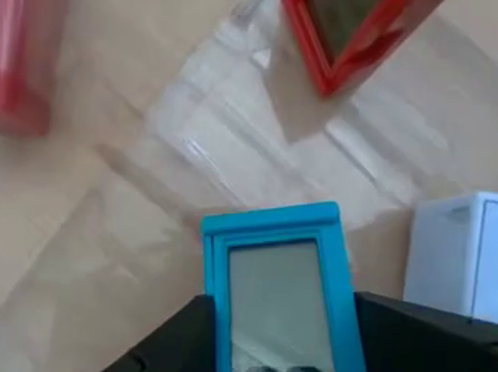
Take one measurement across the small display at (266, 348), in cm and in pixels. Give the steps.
True size ≈ 2.0 cm
Opposite edges: (232, 351), (329, 343)
Apparent size = √((329 - 232)² + (351 - 343)²) = 97 px
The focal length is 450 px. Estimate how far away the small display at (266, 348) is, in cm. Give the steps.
Depth = focal length · true size / apparent size = 450 · 2.0 / 97 = 9.3 cm
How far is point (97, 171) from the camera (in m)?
0.139
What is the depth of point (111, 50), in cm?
14.0
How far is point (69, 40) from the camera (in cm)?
13.9
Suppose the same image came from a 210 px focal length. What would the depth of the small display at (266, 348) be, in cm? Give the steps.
Depth = focal length · true size / apparent size = 210 · 2.0 / 97 = 4.3 cm
